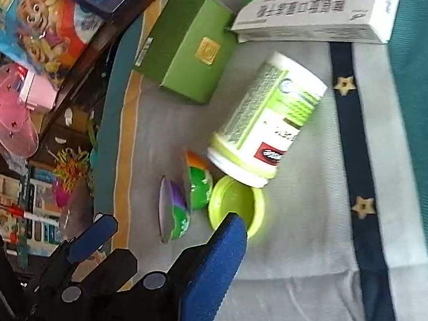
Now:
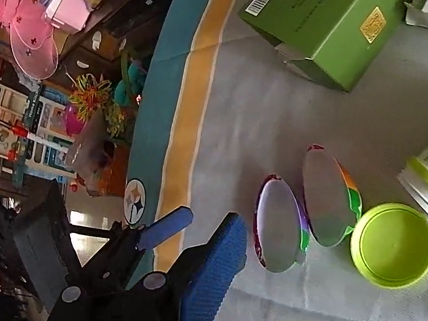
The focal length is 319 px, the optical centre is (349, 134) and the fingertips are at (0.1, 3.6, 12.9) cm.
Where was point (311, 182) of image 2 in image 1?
[181, 173]
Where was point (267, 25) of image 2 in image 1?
[147, 71]
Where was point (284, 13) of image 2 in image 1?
[156, 60]
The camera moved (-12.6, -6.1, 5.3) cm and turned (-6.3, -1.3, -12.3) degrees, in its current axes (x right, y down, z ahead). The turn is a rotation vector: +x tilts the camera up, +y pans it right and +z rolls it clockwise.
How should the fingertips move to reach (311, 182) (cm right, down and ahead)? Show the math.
Same point in image 1: (181, 173)
Lens distortion: too large to triangulate
Estimated depth ≈ 21.8 cm
Right of the camera = (x - centre x) · depth / focal length = (311 - 349) · 21.8 / 319 = -2.6 cm
Down from the camera = (y - centre y) · depth / focal length = (182 - 134) · 21.8 / 319 = 3.3 cm
Offset = (right, down, depth) - fingertips = (-2.6, 3.3, 21.8) - (0.1, 3.6, 12.9) = (-2.7, -0.3, 8.9) cm
Would the fingertips close on that exact spot? no
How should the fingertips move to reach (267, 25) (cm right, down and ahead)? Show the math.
Same point in image 1: (147, 71)
Lens distortion: too large to triangulate
Estimated depth ≈ 21.7 cm
Right of the camera ≈ -6.0 cm
Down from the camera ≈ -8.0 cm
Offset = (right, down, depth) - fingertips = (-6.0, -8.0, 21.7) - (0.1, 3.6, 12.9) = (-6.1, -11.6, 8.8) cm
Would the fingertips close on that exact spot? no
